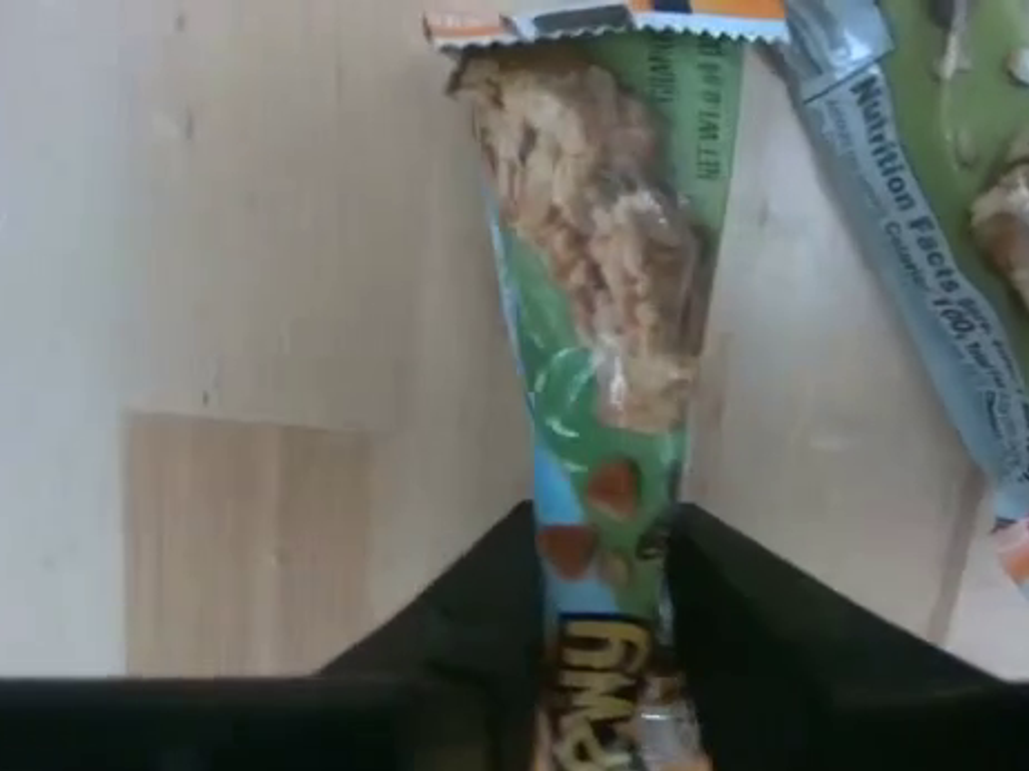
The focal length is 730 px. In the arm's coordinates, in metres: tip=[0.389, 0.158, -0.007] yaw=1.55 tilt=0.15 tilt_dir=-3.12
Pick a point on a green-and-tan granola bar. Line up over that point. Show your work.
Green-and-tan granola bar: at (589, 290)
Where the gripper would land: (608, 528)
Gap right in the image ~ -0.005 m
Gap up in the image ~ 0.037 m
Image right, in the arm's axes = (cos(yaw), sin(yaw)) = (cos(1.55), sin(1.55)) = (0.021, 1.000)
Image up, in the arm's axes = (-sin(yaw), cos(yaw)) = (-1.000, 0.021)
Move = gap right * image right + gap up * image up = -0.005 * (0.021, 1.000) + 0.037 * (-1.000, 0.021) = (-0.037, -0.004) m
New position = tip + move = (0.389, 0.158) + (-0.037, -0.004) = (0.352, 0.154) m
Length of the move = sqrt((-0.037)**2 + (-0.004)**2) = 0.037 m
Already lined up (within 0.02 m)? 0.037 >= 0.02, so no
